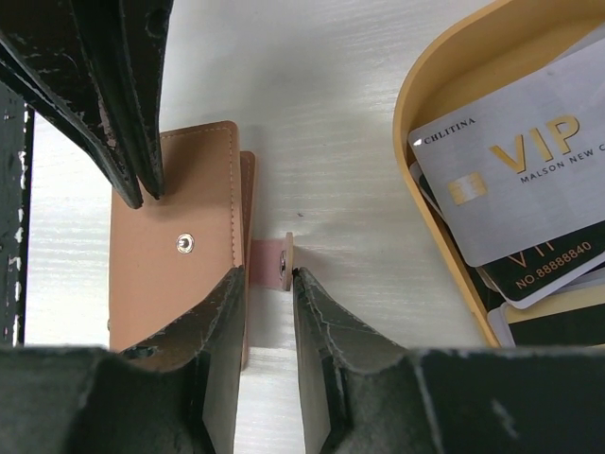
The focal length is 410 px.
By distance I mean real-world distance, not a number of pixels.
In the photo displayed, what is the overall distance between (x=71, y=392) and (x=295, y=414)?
16.5 centimetres

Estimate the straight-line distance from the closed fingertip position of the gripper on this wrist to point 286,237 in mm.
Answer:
37

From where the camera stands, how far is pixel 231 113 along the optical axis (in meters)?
0.201

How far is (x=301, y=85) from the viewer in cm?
19.1

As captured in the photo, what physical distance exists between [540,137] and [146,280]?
16.5 centimetres

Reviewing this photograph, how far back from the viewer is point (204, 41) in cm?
20.8

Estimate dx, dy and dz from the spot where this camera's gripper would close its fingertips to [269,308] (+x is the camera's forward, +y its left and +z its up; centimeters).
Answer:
(3.8, 0.2, -2.0)

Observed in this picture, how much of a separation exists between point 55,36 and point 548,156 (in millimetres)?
153

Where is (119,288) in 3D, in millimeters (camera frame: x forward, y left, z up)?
(186, 86, -29)

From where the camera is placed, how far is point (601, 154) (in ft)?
0.452

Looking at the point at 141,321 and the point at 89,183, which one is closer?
the point at 141,321

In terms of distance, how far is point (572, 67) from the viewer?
0.465ft

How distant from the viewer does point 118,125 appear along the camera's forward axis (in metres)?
0.135

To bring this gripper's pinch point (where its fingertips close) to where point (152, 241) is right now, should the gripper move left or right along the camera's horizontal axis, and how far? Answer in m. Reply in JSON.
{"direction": "left", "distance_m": 0.055}

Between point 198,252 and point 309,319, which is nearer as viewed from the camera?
point 309,319

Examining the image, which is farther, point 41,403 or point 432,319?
point 432,319

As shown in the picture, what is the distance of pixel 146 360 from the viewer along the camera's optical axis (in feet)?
0.221

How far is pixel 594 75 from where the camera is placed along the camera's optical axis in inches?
5.51

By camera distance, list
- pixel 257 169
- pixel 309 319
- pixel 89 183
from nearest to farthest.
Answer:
pixel 309 319 < pixel 257 169 < pixel 89 183

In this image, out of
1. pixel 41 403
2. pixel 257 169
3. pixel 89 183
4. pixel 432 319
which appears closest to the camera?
pixel 41 403

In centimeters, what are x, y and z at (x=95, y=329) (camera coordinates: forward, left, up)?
(21.5, 11.4, -5.6)

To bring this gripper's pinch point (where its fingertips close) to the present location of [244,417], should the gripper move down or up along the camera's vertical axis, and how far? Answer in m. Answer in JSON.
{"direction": "down", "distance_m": 0.071}

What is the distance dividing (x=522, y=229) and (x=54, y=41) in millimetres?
151

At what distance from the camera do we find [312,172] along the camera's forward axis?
0.611 feet

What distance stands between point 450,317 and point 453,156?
63mm

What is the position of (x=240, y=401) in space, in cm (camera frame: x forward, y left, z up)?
(18.8, 2.9, -8.1)

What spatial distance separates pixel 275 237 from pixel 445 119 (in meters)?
0.086
